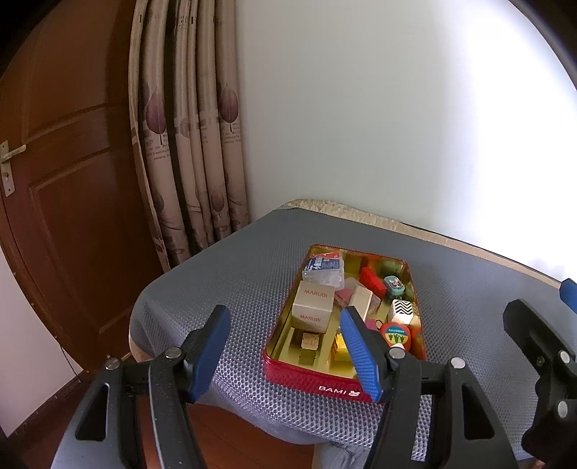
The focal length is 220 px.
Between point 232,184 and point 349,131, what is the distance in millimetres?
492

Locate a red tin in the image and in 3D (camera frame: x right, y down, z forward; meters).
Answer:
[324,383], at (0.041, 0.144, 0.196)

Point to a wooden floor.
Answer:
(234, 433)

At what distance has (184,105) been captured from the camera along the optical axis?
0.570 m

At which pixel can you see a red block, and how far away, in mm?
(373, 279), 353 mm

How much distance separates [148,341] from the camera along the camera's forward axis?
1.273 ft

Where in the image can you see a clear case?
(322, 271)

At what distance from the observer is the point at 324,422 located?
0.184 meters

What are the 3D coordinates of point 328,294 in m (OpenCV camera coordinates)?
(0.054, 0.061, 0.268)

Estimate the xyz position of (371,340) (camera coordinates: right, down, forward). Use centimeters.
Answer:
(3.6, 4.0, 8.2)

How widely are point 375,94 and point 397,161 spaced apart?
8.87 inches

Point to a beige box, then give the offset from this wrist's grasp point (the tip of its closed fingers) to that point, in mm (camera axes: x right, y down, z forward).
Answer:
(311,307), offset (31, 38, 122)

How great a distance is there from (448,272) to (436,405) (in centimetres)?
48.1

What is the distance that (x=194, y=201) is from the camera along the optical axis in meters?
0.761

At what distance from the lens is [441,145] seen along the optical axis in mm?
483

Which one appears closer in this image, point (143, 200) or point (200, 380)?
point (200, 380)

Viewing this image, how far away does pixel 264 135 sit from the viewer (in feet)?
2.577

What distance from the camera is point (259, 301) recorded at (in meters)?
0.358

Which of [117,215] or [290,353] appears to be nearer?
[290,353]

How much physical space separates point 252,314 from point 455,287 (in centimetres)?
41.7

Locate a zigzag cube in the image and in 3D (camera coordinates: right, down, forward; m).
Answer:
(402,310), at (0.174, 0.096, 0.285)

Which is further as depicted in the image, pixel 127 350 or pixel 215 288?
pixel 127 350

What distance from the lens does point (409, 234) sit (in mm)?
578
